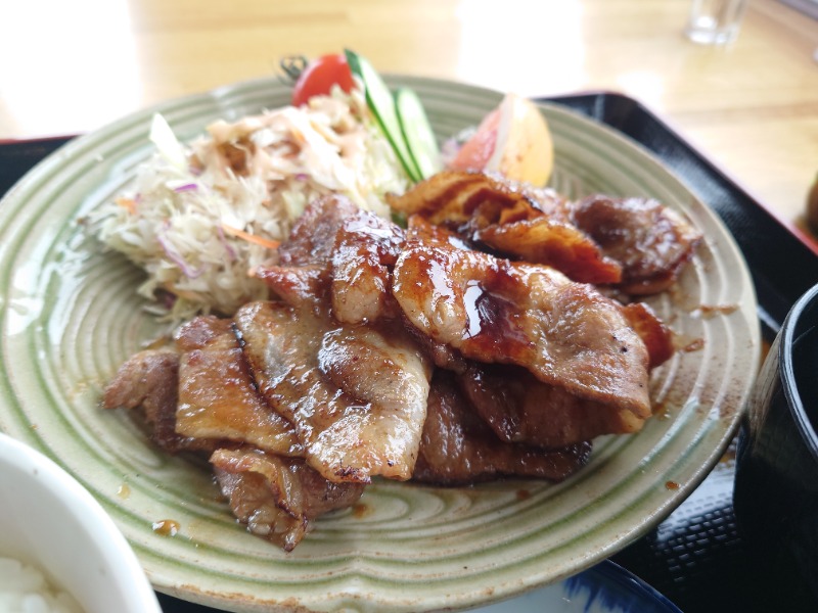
### I want the one farther from the camera, the cherry tomato or the glazed pork slice at column 526, row 321. Reply in plain English.
The cherry tomato, it's more distant.

### Estimate the true distance between the cucumber slice at column 382, row 109 and the cherry tomato at column 322, row 78. Reply in plain English.
Just about 2.0 in.

### Say the depth of the shredded carrot at column 252, row 237. Reply in plain English.
Maybe 12.5 in.

### How far off is the shredded cabbage salad from whoever took this picture? Reply in plain English.
It's roughly 12.8 in from the lens.

